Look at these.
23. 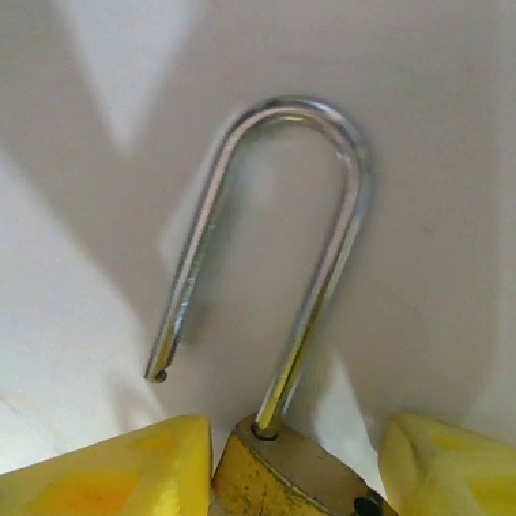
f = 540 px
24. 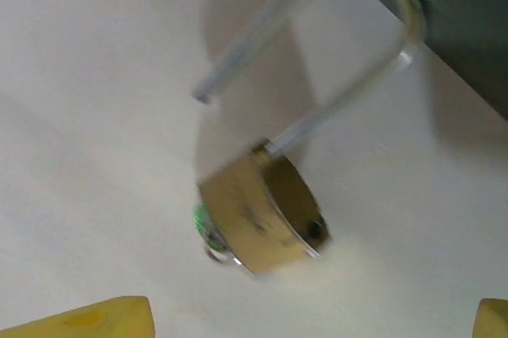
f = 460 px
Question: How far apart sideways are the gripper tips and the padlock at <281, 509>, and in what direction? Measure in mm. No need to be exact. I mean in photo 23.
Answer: The sideways correction needed to align the end effector with the padlock at <281, 509> is 4 mm left.

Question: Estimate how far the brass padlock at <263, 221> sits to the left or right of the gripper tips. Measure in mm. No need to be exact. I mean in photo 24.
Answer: To be in line with the brass padlock at <263, 221>, the fingertips should slide 12 mm left.

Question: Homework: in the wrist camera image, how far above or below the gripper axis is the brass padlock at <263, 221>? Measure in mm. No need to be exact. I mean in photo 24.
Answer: The TCP, moving up or down in the tool frame to center on the brass padlock at <263, 221>, needs to go 9 mm up.

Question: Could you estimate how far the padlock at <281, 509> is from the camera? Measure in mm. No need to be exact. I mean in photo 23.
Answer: The padlock at <281, 509> lies at roughly 83 mm from the camera.

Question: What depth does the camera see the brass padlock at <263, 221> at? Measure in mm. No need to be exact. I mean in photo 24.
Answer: From the lens, the brass padlock at <263, 221> is about 110 mm away.

